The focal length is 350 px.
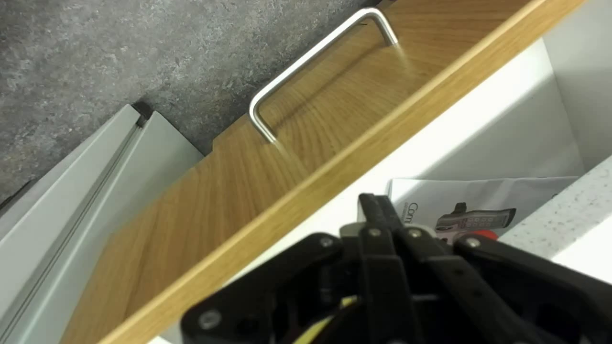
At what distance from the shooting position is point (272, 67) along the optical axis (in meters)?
0.971

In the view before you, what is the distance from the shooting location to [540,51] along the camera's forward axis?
320mm

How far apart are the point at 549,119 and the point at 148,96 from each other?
2.973 feet

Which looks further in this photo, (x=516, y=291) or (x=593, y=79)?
(x=593, y=79)

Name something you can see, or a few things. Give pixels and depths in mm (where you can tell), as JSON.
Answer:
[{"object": "metal handle", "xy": [308, 57]}, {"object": "printed paper sheet", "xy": [459, 200], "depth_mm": 344}]

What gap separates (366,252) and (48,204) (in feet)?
1.427

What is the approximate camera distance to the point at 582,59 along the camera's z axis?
0.300 meters

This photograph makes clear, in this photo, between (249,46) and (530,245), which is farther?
(249,46)

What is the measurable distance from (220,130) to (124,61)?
0.967 feet

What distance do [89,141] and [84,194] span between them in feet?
0.965

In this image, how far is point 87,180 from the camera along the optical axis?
0.499m

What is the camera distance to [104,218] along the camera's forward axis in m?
0.467

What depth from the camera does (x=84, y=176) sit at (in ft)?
1.647

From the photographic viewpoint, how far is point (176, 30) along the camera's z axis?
895 mm

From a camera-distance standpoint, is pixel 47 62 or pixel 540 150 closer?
pixel 540 150

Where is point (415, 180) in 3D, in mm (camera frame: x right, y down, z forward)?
(102, 8, 329)

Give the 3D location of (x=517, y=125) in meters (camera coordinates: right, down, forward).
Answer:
(0.204, -0.046, 0.341)

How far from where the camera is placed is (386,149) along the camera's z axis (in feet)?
0.579
